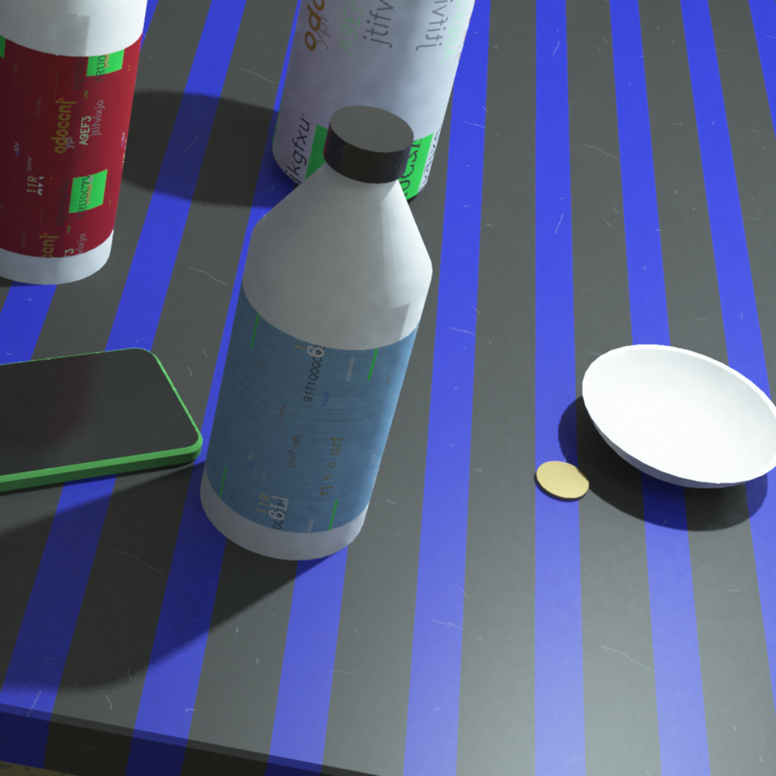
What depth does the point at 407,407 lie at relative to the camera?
828 millimetres

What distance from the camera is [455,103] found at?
104.9 cm

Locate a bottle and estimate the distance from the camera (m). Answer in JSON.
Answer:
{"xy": [319, 348], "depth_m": 0.673}

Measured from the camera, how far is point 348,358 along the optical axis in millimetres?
677

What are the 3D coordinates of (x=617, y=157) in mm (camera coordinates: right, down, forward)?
(127, -128, 1041)

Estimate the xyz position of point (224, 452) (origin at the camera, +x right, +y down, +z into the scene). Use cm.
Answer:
(-6.3, 2.5, 72.3)

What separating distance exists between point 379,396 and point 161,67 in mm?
379

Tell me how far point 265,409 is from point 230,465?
0.04 meters

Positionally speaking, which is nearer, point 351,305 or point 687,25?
point 351,305

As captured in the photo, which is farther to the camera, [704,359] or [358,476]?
[704,359]

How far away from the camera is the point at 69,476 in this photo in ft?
2.44

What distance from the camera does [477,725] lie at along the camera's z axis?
692 millimetres

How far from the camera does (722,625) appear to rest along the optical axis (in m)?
0.76

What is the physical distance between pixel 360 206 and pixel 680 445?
0.25 m

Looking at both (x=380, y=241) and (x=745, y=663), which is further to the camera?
(x=745, y=663)

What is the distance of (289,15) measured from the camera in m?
1.09

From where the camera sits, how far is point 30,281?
0.84 meters

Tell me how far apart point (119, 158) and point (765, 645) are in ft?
1.14
